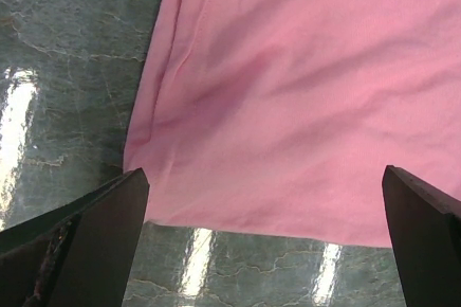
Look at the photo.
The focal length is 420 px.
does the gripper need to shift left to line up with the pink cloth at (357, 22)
No.
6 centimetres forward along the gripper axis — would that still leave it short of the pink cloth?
Yes.
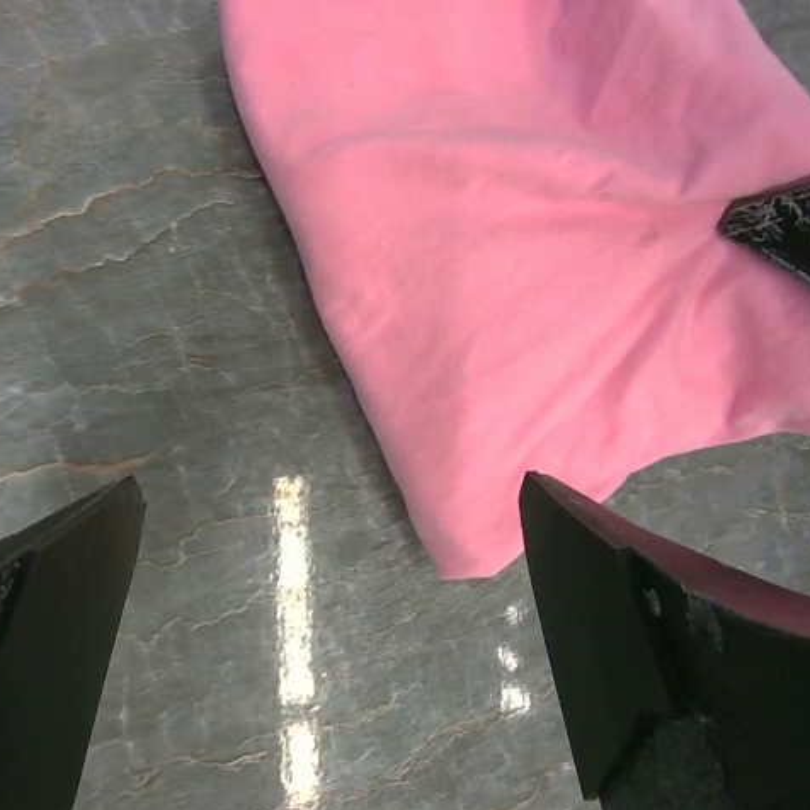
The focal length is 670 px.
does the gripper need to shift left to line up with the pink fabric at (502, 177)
No.
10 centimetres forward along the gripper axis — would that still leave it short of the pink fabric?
Yes.
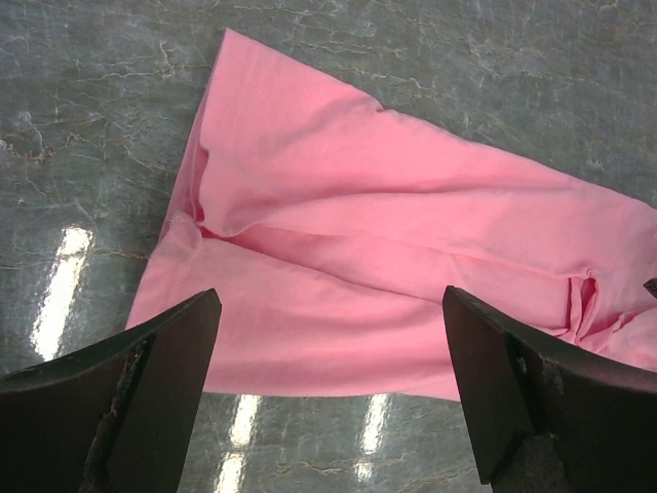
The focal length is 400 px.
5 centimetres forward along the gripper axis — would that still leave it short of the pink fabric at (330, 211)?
Yes.
